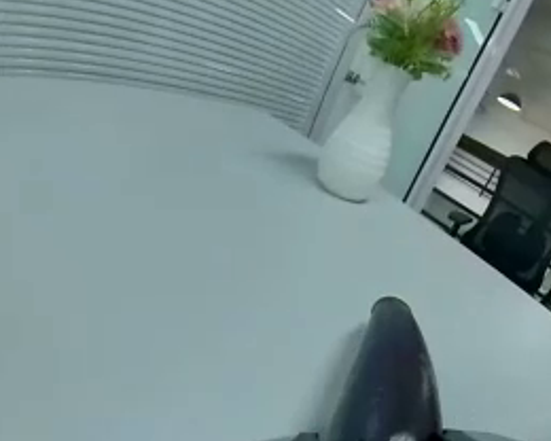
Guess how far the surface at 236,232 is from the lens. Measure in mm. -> Around 311 millimeters
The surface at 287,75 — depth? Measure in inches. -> Around 41.0 inches
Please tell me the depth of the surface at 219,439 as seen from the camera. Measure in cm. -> Around 13.2 centimeters
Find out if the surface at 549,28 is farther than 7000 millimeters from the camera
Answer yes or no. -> No
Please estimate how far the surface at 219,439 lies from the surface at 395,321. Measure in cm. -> Around 9.9 centimeters
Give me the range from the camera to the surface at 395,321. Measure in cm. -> Around 12.1 centimeters
